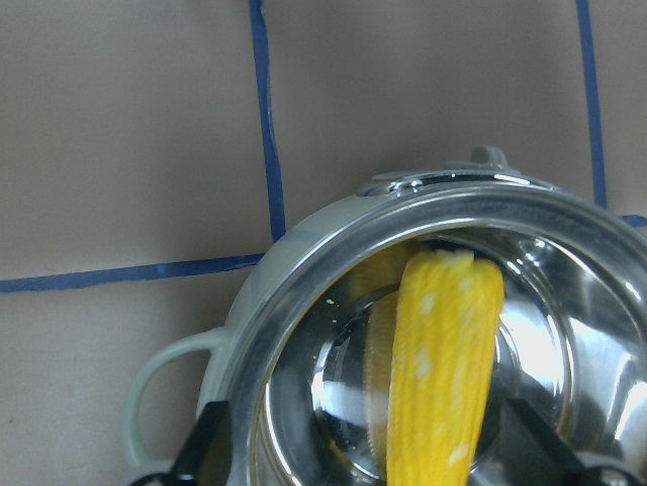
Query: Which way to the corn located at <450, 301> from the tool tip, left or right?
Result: right
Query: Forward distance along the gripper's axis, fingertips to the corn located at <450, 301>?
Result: about 0.072 m
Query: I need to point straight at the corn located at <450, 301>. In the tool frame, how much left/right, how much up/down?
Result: right by 0.049 m, then up by 0.022 m
